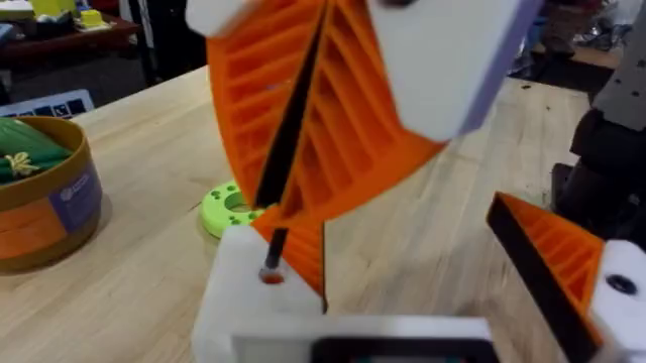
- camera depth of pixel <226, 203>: 41.6 centimeters
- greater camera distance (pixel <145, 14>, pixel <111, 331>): pixel <145, 14>
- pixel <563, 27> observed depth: 154.3 centimeters
